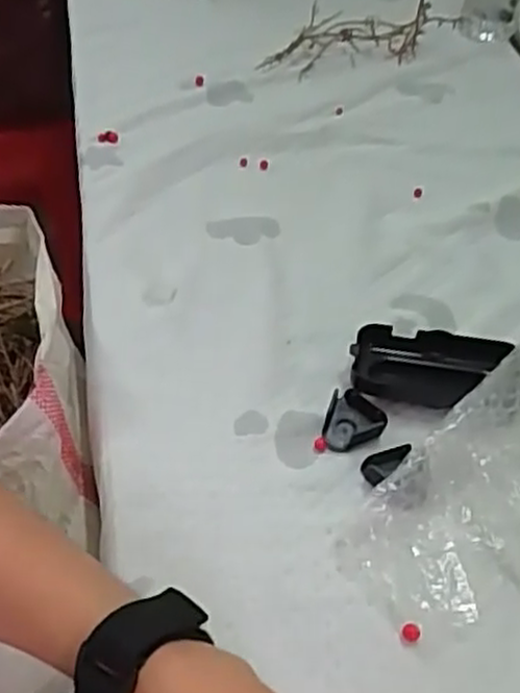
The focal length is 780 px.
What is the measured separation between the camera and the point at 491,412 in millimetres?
445

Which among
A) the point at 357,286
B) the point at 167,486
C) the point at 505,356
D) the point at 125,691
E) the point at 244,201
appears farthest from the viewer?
the point at 244,201

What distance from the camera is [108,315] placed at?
54.5cm

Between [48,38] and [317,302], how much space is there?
31.19 inches

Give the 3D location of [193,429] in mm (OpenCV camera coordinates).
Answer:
(-41, 52, 477)

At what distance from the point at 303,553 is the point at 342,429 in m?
0.09

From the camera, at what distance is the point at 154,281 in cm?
56.6

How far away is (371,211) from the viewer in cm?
64.7

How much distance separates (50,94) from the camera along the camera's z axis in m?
1.19

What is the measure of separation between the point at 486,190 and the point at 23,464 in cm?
43.6

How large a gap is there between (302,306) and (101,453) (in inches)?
7.22

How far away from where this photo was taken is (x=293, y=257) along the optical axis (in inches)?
23.82

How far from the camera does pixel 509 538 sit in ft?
1.40

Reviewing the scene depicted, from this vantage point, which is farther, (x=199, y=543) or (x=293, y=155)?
(x=293, y=155)

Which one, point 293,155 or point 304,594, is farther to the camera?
point 293,155

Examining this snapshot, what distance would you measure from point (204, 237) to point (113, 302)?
102 millimetres

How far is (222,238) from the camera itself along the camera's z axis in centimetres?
61.7

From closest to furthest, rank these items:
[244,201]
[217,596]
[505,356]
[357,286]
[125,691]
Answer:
[125,691] < [217,596] < [505,356] < [357,286] < [244,201]

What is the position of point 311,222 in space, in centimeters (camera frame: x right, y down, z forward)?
(4.0, -9.6, 63.4)

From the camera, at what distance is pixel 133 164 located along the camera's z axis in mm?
679

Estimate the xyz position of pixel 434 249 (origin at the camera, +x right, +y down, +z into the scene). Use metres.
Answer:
(0.134, -0.073, 0.621)

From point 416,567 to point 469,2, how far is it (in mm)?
668

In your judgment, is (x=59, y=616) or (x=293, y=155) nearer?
(x=59, y=616)
